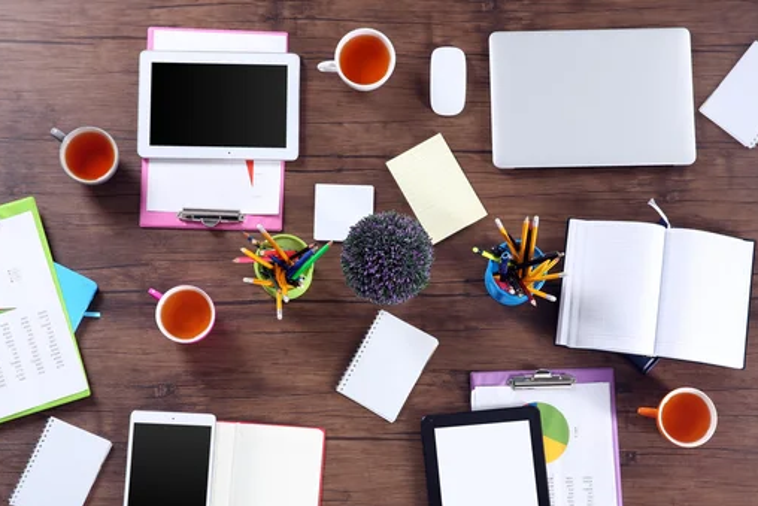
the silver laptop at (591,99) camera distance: 5.5 ft
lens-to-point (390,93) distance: 5.5 ft
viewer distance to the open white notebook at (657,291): 5.3 ft
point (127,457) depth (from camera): 5.2 ft
